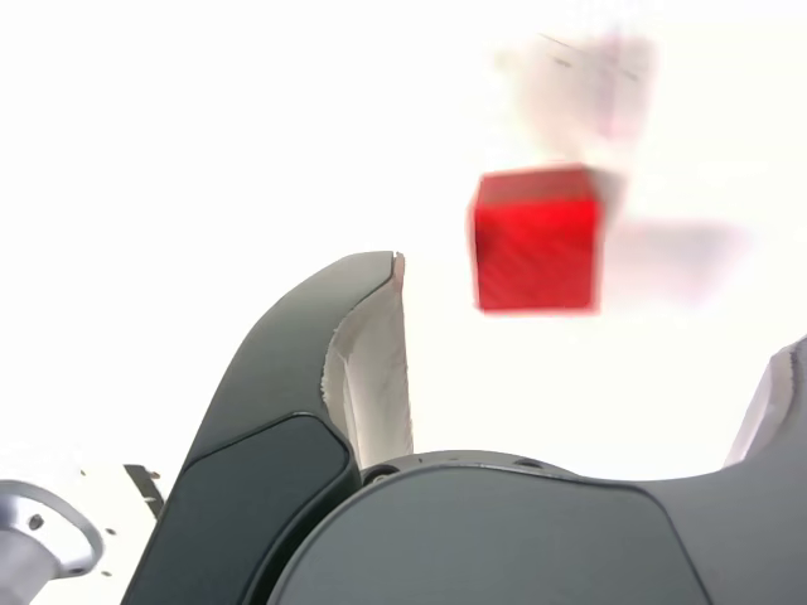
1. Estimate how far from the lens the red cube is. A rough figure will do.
around 6 inches
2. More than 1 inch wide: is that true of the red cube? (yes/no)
yes
